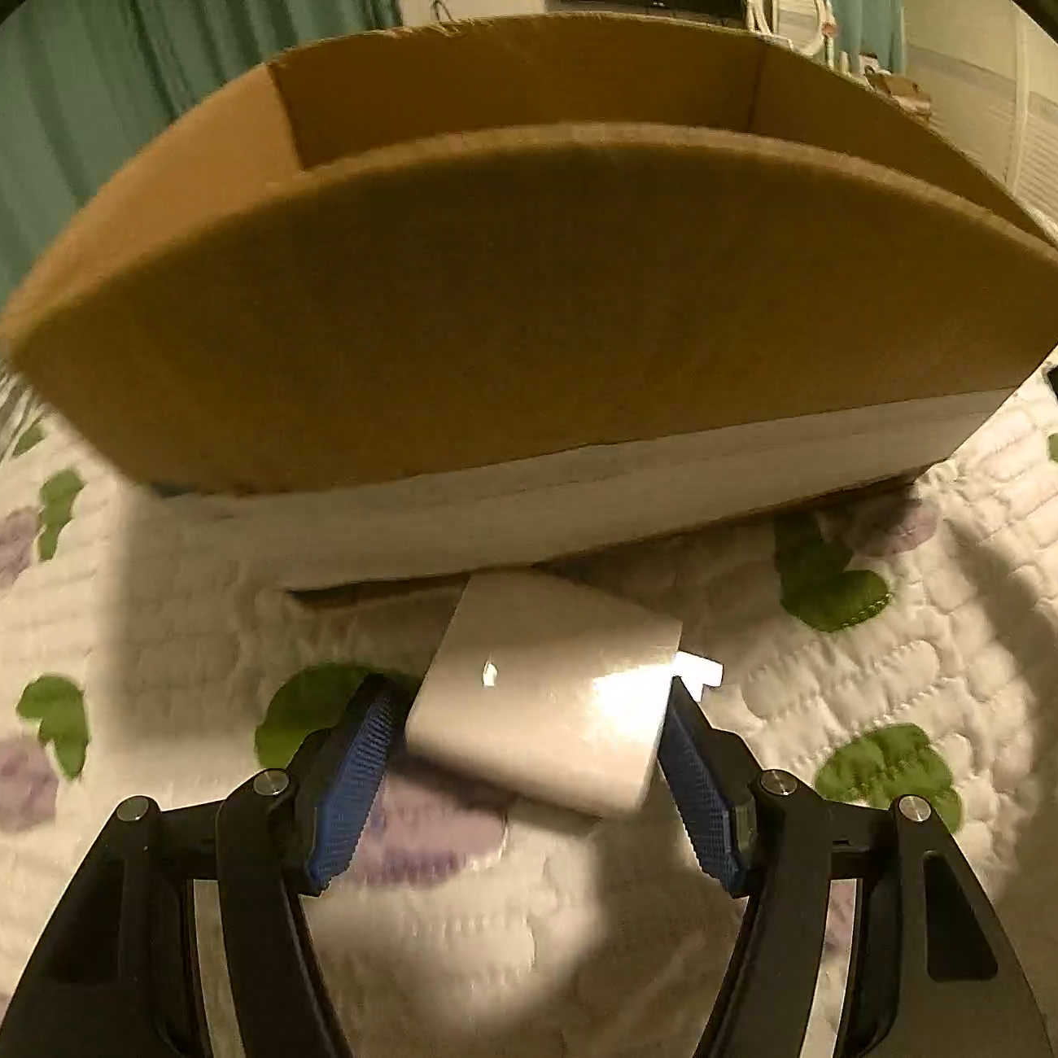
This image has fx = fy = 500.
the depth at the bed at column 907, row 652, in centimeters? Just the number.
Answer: 10.9
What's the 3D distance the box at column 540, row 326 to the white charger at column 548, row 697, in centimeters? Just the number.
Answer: 7.2
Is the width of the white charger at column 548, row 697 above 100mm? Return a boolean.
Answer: false
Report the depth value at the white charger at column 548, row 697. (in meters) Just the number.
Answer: 0.099
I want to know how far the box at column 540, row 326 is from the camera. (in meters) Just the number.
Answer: 0.051
